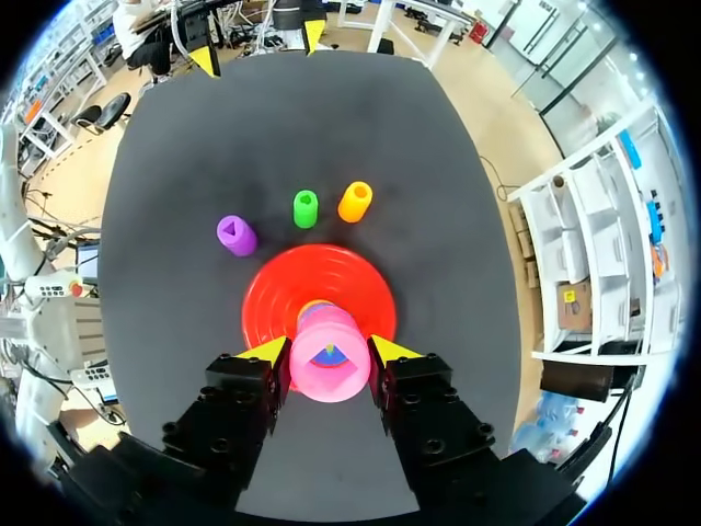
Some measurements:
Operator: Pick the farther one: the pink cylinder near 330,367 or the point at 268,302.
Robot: the point at 268,302
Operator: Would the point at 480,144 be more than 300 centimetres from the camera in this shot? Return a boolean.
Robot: false
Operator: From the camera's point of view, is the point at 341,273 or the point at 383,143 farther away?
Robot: the point at 383,143
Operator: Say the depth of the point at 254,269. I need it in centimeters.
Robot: 26.0 centimetres
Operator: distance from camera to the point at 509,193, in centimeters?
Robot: 126.3 centimetres
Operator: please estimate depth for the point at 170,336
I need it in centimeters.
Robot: 22.9 centimetres
